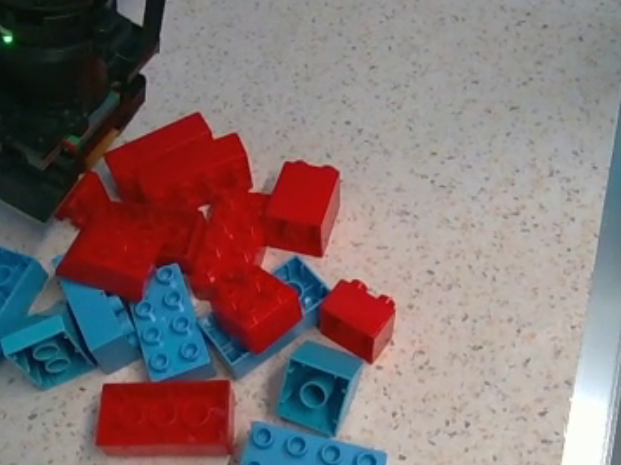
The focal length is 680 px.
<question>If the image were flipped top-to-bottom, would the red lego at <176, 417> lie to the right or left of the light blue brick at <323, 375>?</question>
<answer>left</answer>
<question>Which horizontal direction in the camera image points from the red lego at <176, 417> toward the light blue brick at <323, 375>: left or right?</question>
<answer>right</answer>
